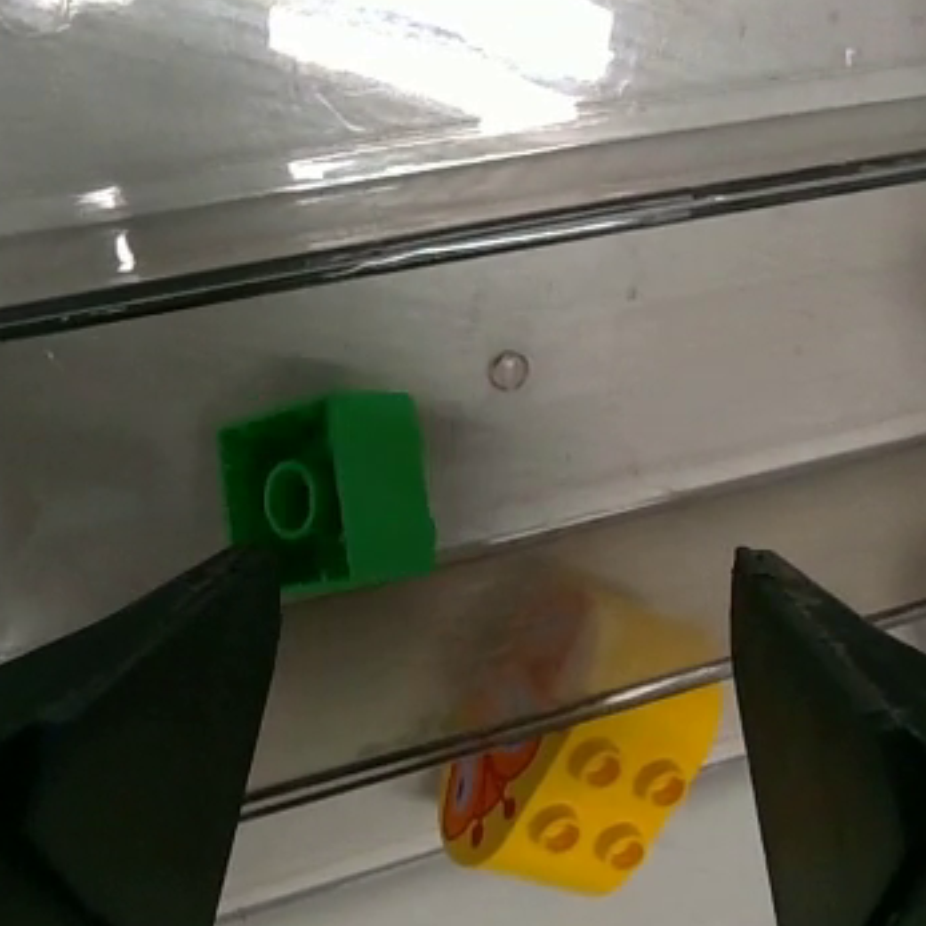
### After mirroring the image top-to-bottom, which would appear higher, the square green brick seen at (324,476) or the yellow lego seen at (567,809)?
The yellow lego

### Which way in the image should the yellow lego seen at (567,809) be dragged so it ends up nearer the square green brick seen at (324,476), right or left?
Left

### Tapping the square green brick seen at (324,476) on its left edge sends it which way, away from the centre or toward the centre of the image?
Toward the centre

